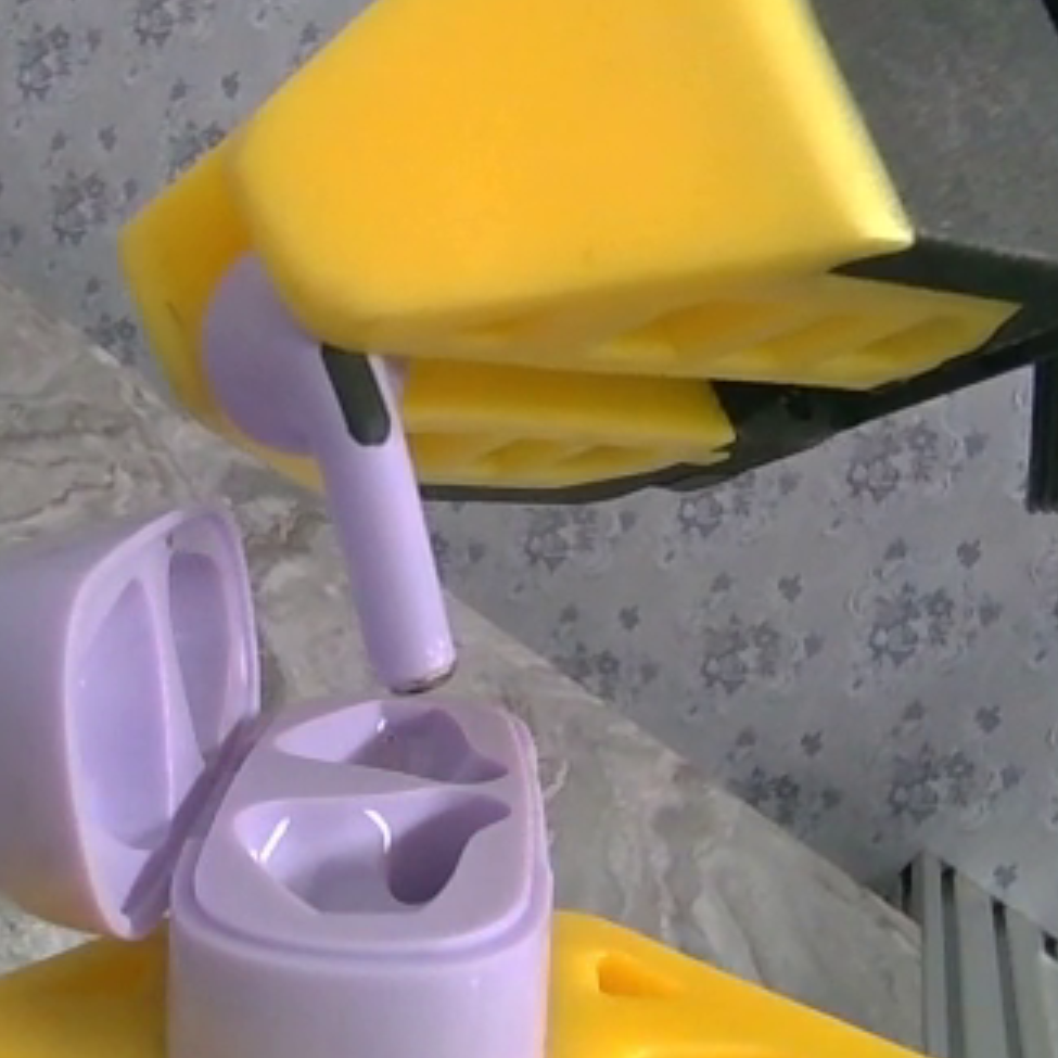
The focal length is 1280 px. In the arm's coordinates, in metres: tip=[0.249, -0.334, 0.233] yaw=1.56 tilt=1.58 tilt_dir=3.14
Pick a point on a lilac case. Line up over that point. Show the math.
Lilac case: pixel (343, 854)
Going straight down, the gripper lands at: (359, 993)
Gap right in the picture ≈ -0.010 m
Gap up in the picture ≈ -0.009 m (measured in the arm's xy plane; from this camera angle, the point appears above the landing spot)
Picture right, in the arm's axes = (cos(yaw), sin(yaw)) = (cos(1.56), sin(1.56)) = (0.011, 1.000)
Picture up, in the arm's axes = (-sin(yaw), cos(yaw)) = (-1.000, 0.011)
Move = gap right · picture right + gap up · picture up = -0.010 · (0.011, 1.000) + (-0.009) · (-1.000, 0.011) = (0.009, -0.010) m
New position = tip + move = (0.249, -0.334) + (0.009, -0.010) = (0.258, -0.344) m
Distance to move = √(0.009² + (-0.010)²) = 0.013 m
Lined up before moving (within 0.02 m)? 0.013 < 0.02, so yes
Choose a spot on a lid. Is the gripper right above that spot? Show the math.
Lid: pixel (76, 675)
Going straight down, the gripper lands at: (359, 993)
Gap right in the picture ≈ -0.029 m
Gap up in the picture ≈ -0.013 m (measured in the arm's xy plane; from this camera angle, the point appears above the landing spot)
Picture right, in the arm's axes = (cos(yaw), sin(yaw)) = (cos(1.56), sin(1.56)) = (0.011, 1.000)
Picture up, in the arm's axes = (-sin(yaw), cos(yaw)) = (-1.000, 0.011)
Move = gap right · picture right + gap up · picture up = -0.029 · (0.011, 1.000) + (-0.013) · (-1.000, 0.011) = (0.013, -0.029) m
New position = tip + move = (0.249, -0.334) + (0.013, -0.029) = (0.262, -0.363) m
Distance to move = √(0.013² + (-0.029)²) = 0.032 m
Lined up (within 0.02 m)? 0.032 ≥ 0.02, so no
